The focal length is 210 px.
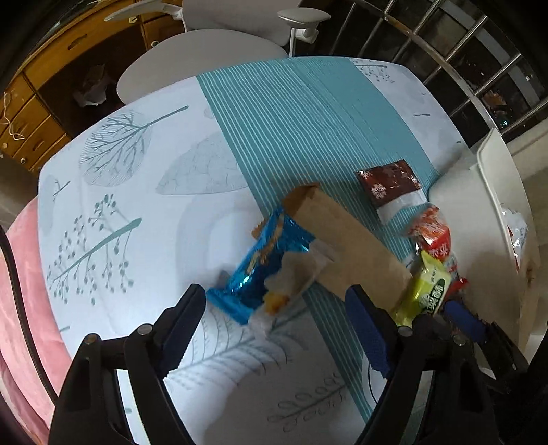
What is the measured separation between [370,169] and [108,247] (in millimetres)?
231

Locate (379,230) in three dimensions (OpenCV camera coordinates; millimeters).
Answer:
(93, -2, 168)

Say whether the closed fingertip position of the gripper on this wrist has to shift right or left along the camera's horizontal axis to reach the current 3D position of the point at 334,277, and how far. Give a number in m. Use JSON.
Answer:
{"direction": "right", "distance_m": 0.043}

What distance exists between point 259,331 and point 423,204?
20.0 centimetres

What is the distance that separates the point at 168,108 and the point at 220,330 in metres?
0.202

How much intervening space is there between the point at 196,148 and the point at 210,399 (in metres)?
0.201

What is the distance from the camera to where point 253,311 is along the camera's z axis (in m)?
0.120

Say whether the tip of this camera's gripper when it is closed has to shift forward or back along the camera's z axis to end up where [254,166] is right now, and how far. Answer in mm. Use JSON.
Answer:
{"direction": "forward", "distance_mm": 31}

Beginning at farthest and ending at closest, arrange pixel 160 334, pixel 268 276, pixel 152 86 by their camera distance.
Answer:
pixel 152 86, pixel 268 276, pixel 160 334

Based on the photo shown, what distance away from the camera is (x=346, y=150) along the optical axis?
0.181 m

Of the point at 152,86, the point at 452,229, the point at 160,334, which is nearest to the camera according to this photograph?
the point at 160,334

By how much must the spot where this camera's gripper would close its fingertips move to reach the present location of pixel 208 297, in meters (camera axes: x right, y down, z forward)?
(-0.044, 0.010, 0.003)

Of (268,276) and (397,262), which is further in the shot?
(397,262)

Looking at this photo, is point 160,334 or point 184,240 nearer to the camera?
point 160,334

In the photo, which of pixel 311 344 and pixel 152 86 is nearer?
pixel 311 344

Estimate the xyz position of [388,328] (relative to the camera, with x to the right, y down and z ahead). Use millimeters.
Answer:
(47, 39, 70)

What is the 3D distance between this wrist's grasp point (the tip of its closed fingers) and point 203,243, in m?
0.057

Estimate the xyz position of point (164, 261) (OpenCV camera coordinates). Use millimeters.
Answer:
(-77, 21, 136)

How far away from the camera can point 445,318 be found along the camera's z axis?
14.5 centimetres

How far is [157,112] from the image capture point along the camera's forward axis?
6.27 inches

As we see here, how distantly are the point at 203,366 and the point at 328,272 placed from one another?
11.3cm

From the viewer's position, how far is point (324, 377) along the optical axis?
0.442 ft

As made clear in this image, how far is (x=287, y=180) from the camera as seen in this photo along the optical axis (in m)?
0.164

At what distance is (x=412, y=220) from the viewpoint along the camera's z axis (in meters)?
0.173

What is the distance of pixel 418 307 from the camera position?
0.135 meters

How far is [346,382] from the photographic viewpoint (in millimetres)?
136

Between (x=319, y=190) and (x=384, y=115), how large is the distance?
0.167 metres
